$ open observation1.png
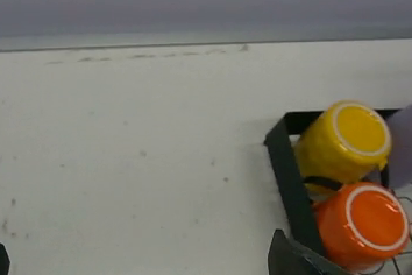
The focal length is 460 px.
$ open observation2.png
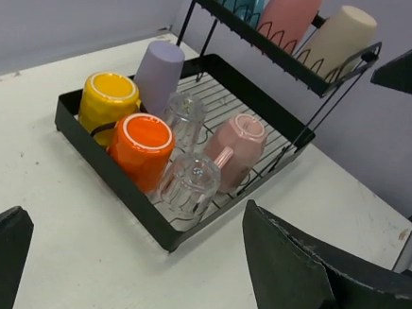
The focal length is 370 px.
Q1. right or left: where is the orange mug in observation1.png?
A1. right

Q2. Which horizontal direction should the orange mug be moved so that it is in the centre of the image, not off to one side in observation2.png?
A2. right

